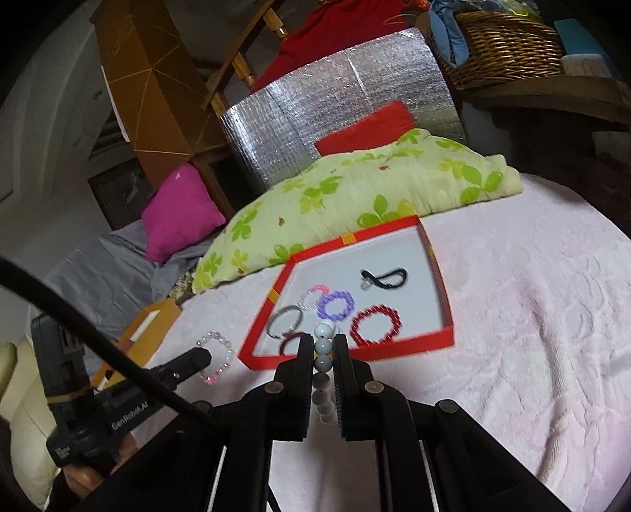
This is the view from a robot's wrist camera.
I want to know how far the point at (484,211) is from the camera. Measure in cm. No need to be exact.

The camera is 37 cm from the point at (484,211).

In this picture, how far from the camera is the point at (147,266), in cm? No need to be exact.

78 cm, roughly.

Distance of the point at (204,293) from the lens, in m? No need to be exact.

0.68 m from the camera.

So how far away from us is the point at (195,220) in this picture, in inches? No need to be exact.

Looks like 33 in.

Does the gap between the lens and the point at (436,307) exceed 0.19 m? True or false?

true

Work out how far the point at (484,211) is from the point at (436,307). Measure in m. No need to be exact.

It comes to 0.27 m.

